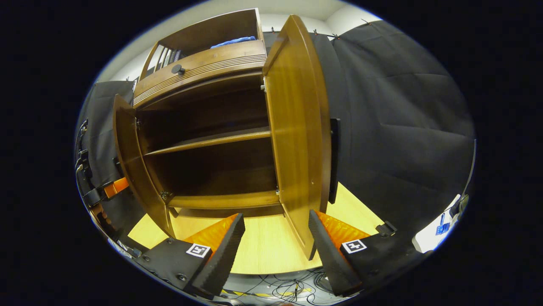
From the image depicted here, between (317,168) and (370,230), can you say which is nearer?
(317,168)

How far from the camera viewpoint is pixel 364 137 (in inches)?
32.13

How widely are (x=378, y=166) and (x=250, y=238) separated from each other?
2.992ft

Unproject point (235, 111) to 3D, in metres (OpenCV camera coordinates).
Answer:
(-0.216, -0.296, 0.730)

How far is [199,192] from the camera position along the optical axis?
0.626 m

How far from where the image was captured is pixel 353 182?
3.237 feet

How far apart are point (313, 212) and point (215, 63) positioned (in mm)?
505

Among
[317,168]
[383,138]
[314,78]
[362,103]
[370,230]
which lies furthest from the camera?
[362,103]

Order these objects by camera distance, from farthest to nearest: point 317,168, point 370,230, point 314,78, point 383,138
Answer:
point 383,138
point 370,230
point 317,168
point 314,78

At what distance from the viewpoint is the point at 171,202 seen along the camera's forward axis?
1.689ft

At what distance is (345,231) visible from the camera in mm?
83

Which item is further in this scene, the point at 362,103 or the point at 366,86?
the point at 362,103

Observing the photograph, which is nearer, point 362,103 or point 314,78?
point 314,78

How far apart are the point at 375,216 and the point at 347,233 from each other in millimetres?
530

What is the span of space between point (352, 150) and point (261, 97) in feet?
2.716

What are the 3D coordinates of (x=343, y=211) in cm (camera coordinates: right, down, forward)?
(32.0, 27.7, 49.8)

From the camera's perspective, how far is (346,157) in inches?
39.73

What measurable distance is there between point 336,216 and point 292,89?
0.558 metres

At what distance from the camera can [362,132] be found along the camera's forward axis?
0.831 meters

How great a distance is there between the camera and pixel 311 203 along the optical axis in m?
0.182

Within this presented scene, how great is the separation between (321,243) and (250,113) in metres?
0.770

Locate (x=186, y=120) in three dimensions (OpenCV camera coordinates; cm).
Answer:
(-55.5, -25.8, 71.5)

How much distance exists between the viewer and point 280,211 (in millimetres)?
574
